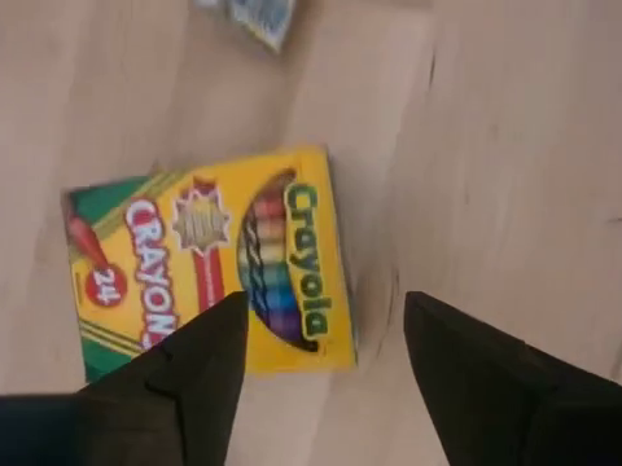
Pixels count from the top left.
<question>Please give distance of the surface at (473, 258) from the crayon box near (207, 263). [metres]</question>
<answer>Just about 0.093 metres.</answer>
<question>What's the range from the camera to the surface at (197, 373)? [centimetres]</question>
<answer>6.3 centimetres, roughly.</answer>
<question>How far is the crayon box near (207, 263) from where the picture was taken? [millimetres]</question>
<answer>Looks like 139 millimetres.</answer>
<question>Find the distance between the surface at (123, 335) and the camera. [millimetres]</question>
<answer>Roughly 143 millimetres.</answer>
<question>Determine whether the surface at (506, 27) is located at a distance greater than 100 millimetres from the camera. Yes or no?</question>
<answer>yes</answer>
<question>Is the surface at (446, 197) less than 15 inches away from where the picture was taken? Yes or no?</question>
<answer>yes</answer>
